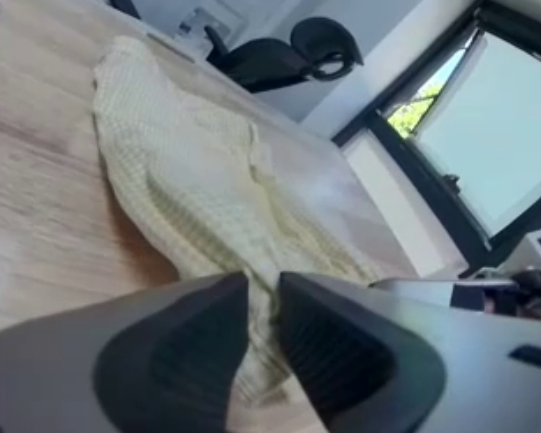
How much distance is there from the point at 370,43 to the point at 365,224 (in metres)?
0.877

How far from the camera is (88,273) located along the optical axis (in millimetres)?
166

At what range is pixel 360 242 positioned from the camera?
534 millimetres

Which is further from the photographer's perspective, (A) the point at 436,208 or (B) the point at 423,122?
(B) the point at 423,122

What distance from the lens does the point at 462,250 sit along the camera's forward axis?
35.73 inches

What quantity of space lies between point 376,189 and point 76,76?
1221 millimetres

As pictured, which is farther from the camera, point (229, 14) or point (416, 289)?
point (229, 14)

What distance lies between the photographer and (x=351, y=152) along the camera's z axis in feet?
4.394

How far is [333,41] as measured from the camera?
1.947ft

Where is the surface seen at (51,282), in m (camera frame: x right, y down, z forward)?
(-0.136, 0.050, 0.144)

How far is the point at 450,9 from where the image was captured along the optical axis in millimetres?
829

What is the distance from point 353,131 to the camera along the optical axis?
128.2cm

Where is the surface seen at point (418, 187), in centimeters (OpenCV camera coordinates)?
(62.5, -9.9, 105.1)

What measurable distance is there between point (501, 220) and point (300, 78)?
109.0cm

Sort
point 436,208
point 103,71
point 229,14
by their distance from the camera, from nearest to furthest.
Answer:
point 103,71 → point 436,208 → point 229,14

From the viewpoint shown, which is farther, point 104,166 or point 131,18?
point 131,18

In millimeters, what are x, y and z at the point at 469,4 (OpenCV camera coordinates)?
(969, -917, 813)

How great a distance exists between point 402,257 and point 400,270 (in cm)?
8.2

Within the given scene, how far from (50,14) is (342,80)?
3.596 feet

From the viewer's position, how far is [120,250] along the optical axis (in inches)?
7.50

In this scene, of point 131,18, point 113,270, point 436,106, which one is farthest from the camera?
point 436,106

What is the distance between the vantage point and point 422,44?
3.173ft

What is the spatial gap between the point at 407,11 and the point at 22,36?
1290mm
